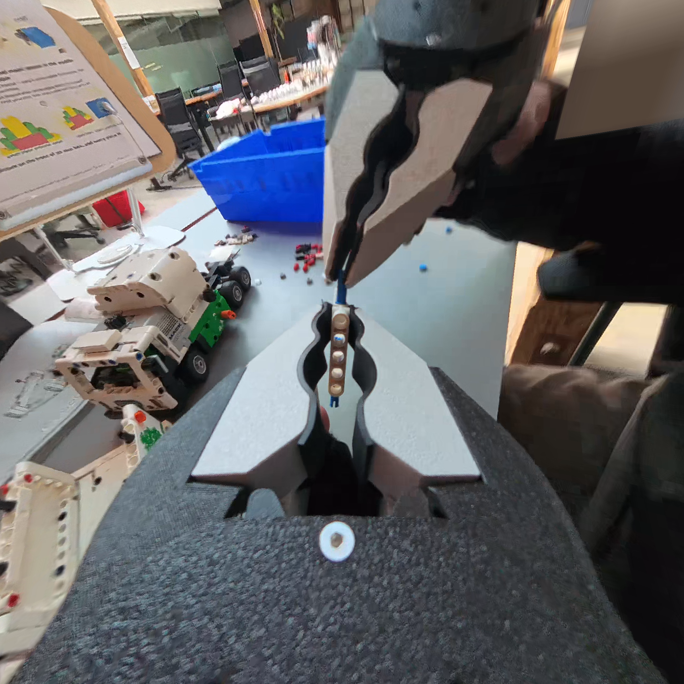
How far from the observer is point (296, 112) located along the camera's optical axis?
3114 mm

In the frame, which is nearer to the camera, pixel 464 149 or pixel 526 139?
pixel 464 149

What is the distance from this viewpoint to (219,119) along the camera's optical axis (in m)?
2.630

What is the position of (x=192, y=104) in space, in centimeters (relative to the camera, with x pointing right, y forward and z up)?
(-224.5, 432.0, 357.5)

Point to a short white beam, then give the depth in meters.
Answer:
(338, 351), 0.125 meters

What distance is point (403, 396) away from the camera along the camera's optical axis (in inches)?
3.35

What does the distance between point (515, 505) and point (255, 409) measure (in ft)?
0.214

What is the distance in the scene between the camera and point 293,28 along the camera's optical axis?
4998 mm

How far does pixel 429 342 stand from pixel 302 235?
0.293 m

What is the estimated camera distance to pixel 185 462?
0.066 meters

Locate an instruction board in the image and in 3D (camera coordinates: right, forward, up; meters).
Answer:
[66,103], at (-0.388, 0.405, 0.336)

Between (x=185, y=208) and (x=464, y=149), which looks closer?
(x=464, y=149)

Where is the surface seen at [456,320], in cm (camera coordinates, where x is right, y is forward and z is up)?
(10.4, 26.0, 2.0)

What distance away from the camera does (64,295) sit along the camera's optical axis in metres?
0.462

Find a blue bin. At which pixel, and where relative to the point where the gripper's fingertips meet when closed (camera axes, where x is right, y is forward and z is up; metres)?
[266,177], offset (-0.116, 0.291, 0.239)

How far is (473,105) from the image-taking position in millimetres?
120

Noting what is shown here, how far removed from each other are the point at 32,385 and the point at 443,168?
1.429 ft

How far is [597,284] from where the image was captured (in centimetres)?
30.6

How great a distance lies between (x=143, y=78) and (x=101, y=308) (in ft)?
23.964

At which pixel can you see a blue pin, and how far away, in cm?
(341, 292), 13.4 cm

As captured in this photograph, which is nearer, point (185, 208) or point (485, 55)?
point (485, 55)
